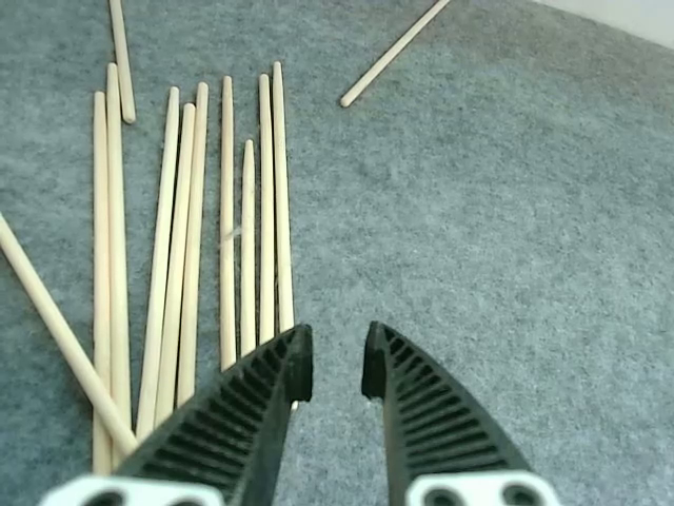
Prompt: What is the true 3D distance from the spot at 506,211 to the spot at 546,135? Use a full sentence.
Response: The straight-line distance between the spot at 506,211 and the spot at 546,135 is 3.4 inches.

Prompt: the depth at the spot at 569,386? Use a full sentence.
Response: The photo places the spot at 569,386 at a depth of 8.5 inches.

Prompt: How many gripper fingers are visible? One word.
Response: Two

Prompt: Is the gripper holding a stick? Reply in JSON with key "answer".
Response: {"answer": "no"}

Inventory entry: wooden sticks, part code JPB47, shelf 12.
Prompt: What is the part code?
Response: The part code is JPB47.

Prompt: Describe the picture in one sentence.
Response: Thin, pale wooden sticks lie on a grey, felt-like surface, many of them side by side, with the dark ridged fingers of an open gripper in front.

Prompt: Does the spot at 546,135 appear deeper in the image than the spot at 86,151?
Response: Yes.

